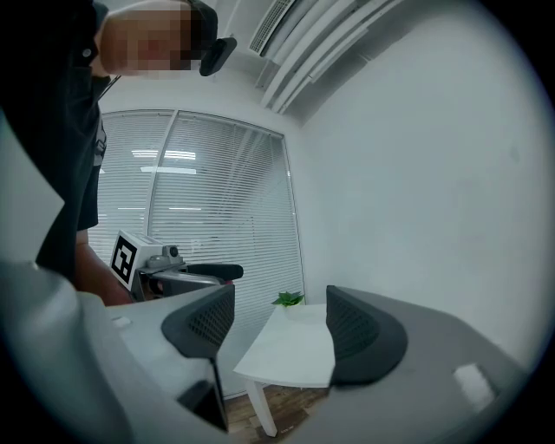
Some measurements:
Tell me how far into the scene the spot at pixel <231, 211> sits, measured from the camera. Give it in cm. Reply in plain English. Relative to the camera, the spot at pixel <231, 211> sits at a depth of 90.9 centimetres.
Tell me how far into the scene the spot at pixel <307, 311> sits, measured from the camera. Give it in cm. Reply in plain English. Relative to the camera, the spot at pixel <307, 311> sits at a depth of 72.5 centimetres.
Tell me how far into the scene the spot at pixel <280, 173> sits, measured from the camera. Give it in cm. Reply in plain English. Relative to the camera, the spot at pixel <280, 173> sits at a depth of 122.4 centimetres.
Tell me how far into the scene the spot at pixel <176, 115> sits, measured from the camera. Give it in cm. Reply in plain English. Relative to the camera, the spot at pixel <176, 115> sits at a depth of 78.5 centimetres.
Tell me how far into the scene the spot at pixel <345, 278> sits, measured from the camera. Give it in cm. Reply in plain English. Relative to the camera, the spot at pixel <345, 278> sits at a depth of 105.9 centimetres.
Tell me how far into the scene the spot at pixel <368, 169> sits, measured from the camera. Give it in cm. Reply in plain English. Relative to the camera, the spot at pixel <368, 169> sits at a depth of 91.0 centimetres.
